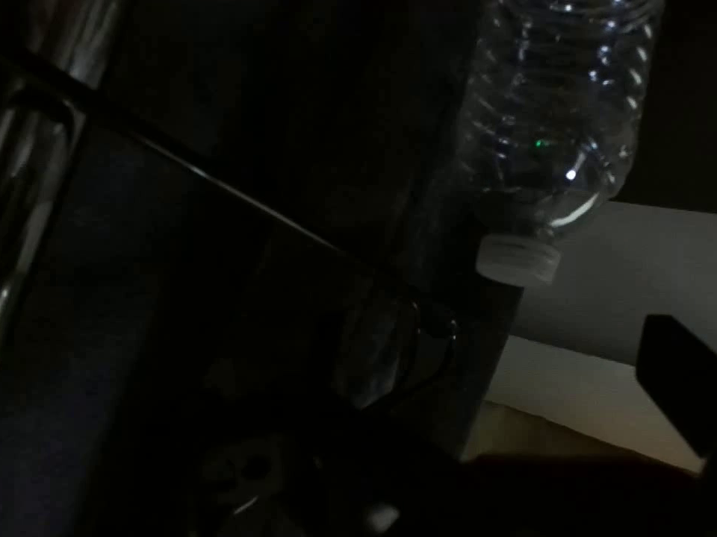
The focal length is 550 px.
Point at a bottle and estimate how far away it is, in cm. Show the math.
Location: (549, 116)
Edges: (458, 117), (634, 151)
Span in the image = √((634 - 458)² + (151 - 117)²) = 179 px
Real span ≈ 6.1 cm
Distance = focal length × real span / span in the image = 550 × 6.1 / 179 = 18.7 cm
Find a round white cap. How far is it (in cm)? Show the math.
Location: (519, 259)
Edges: (478, 253), (556, 268)
Span in the image = √((556 - 478)² + (268 - 253)²) = 79 px
Real span ≈ 2.6 cm
Distance = focal length × real span / span in the image = 550 × 2.6 / 79 = 18.1 cm
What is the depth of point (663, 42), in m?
0.339
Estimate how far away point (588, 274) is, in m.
0.797
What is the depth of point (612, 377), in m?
0.714
